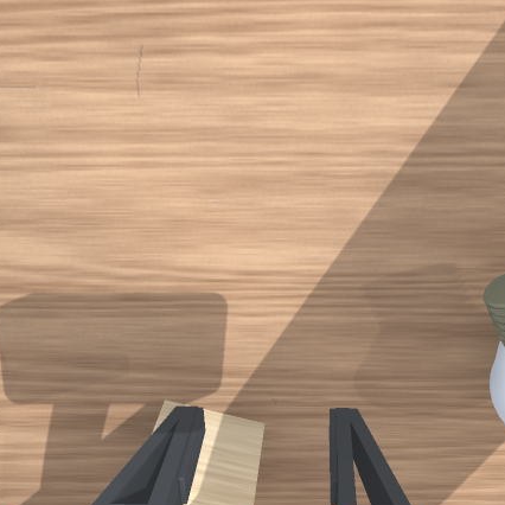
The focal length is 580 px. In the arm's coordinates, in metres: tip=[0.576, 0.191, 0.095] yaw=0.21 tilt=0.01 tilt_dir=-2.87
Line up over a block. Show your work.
Block: at (218, 487)
Going straight down, the gripper lands at: (280, 322)
Error right in the picture: about -0.014 m
Error up in the picture: about -0.032 m
Picture right, in the arm's axes = (cos(yaw), sin(yaw)) = (cos(0.21), sin(0.21)) = (0.978, 0.208)
Picture up, in the arm's axes = (-sin(yaw), cos(yaw)) = (-0.208, 0.978)
Move = error right * picture right + error up * picture up = -0.014 * (0.978, 0.208) + (-0.032) * (-0.208, 0.978) = (-0.007, -0.034) m
Goal = tip + move = (0.576, 0.191) + (-0.007, -0.034) = (0.569, 0.157) m
Length of the move = sqrt((-0.007)^2 + (-0.034)^2) = 0.035 m
Lined up before the move (within 0.02 m)? 0.035 >= 0.02, so no
